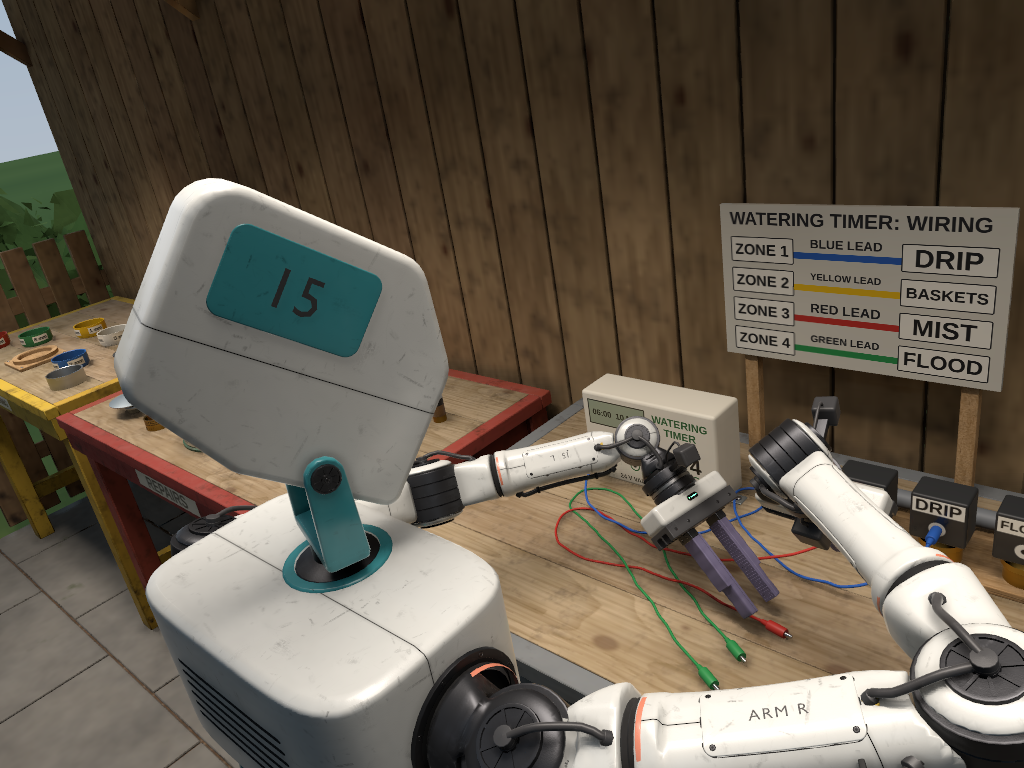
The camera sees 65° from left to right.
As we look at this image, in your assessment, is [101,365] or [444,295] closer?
[444,295]

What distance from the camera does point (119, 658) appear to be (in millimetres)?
2486

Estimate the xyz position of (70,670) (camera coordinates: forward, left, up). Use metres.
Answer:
(2.471, 1.369, -0.888)

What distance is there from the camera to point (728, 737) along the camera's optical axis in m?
0.52

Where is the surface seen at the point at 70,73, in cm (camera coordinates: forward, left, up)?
(288.0, 159.5, 112.2)

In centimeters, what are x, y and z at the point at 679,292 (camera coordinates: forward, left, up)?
(151.6, -31.9, 17.4)

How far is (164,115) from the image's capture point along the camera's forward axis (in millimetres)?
2550

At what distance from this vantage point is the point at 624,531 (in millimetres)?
1285

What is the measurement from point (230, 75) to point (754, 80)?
61.14 inches

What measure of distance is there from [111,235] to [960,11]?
3.12 meters

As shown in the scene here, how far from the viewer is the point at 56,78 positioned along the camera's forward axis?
2.98 meters

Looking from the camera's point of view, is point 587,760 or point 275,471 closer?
point 587,760

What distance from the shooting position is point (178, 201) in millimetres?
591

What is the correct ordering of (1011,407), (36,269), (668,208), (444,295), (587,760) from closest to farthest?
(587,760) < (1011,407) < (668,208) < (444,295) < (36,269)

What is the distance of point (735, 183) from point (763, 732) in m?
1.03

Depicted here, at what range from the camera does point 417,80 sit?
1.75m

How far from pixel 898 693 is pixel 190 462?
63.13 inches

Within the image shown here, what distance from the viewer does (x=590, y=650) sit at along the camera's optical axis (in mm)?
1057

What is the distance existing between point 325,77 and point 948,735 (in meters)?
1.90

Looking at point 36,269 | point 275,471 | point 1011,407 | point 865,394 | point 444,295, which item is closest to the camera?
point 275,471

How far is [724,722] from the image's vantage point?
53.1cm

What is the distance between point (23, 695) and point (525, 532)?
1.97 m

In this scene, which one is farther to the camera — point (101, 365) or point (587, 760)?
point (101, 365)
